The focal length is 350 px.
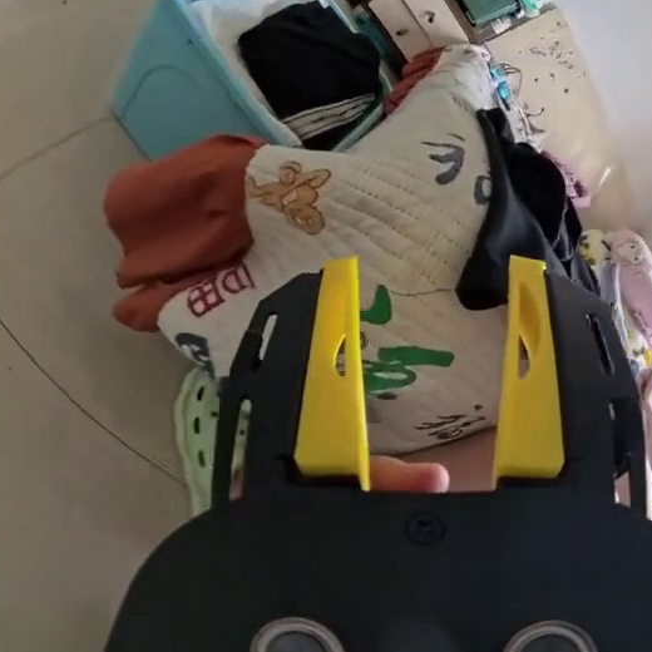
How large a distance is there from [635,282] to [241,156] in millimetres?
1917

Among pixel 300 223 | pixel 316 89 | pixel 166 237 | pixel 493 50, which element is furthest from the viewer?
pixel 493 50

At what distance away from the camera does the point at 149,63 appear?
1.251 feet

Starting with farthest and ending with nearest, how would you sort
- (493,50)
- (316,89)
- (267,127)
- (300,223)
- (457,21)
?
(493,50), (457,21), (316,89), (267,127), (300,223)

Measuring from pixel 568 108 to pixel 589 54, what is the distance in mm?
403

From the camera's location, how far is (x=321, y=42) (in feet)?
1.529

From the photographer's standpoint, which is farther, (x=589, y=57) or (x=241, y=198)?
(x=589, y=57)

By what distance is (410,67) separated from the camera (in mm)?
1271

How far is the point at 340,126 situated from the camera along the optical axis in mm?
531

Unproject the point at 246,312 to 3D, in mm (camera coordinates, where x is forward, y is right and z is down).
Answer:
(279, -62, -9)

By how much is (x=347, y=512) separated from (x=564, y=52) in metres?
2.521

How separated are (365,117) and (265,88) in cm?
22.7

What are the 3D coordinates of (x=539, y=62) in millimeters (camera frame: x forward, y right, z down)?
(1438, 1216, -1589)

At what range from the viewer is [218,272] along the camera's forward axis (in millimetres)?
292

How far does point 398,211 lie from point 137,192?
0.217m

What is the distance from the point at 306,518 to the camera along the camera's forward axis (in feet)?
0.192

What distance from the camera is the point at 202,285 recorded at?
29.4cm

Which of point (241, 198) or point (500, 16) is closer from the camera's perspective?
point (241, 198)

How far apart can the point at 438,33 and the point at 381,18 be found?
306mm

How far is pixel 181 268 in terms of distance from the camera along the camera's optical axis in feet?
0.970

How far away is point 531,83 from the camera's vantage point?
5.042 feet

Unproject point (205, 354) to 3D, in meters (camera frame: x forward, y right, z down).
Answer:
(0.304, -0.104, 0.026)

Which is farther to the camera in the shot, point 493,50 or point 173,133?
point 493,50
